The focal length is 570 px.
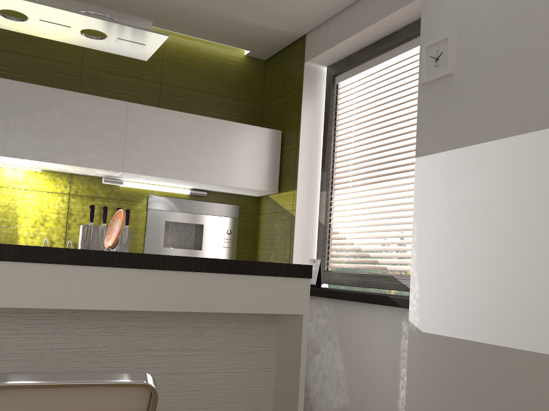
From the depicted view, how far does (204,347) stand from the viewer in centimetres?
225

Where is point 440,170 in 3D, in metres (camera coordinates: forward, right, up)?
(2.42, 0.70, 0.15)

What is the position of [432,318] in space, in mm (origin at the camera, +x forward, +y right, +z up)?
(2367, 652, -470)

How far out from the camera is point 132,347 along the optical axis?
212 cm

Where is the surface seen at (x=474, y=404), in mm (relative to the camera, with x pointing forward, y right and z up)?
(2123, 746, -741)

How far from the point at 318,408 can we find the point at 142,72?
2.43 m

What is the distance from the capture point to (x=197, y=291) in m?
2.04

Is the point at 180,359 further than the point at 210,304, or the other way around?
the point at 180,359

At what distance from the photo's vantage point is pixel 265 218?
4084 mm

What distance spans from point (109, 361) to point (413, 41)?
224 centimetres

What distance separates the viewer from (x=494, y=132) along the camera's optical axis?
219cm

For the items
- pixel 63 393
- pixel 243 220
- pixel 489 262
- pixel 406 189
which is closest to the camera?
pixel 63 393

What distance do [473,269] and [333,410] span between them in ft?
4.37

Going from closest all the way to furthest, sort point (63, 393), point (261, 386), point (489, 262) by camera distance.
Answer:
point (63, 393), point (489, 262), point (261, 386)

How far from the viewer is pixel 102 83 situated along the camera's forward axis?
375 centimetres

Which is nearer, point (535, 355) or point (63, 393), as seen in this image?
point (63, 393)

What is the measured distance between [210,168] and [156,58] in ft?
2.91

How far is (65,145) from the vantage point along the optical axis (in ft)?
10.8

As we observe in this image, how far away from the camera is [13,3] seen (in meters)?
2.04

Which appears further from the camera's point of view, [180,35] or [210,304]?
[180,35]

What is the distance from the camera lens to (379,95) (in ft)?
39.6

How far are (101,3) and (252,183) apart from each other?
1446mm

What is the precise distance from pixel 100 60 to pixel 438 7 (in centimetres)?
221
